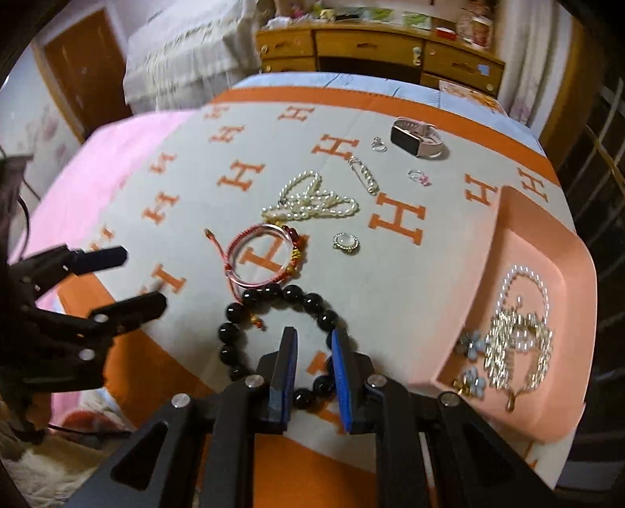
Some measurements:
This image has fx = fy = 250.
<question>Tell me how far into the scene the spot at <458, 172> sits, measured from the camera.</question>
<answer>Somewhere near 8.9 inches.</answer>
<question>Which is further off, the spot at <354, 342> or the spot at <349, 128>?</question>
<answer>The spot at <349, 128> is the farther one.</answer>
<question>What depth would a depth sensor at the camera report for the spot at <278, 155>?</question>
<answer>Its depth is about 10.5 inches.</answer>
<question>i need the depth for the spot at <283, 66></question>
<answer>Close to 39.4 inches.</answer>
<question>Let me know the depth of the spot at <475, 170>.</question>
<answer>Its depth is about 8.9 inches.</answer>
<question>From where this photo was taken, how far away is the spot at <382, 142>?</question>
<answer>That's 10.2 inches.</answer>
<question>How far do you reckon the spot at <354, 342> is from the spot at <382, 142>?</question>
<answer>Just about 8.9 inches.</answer>
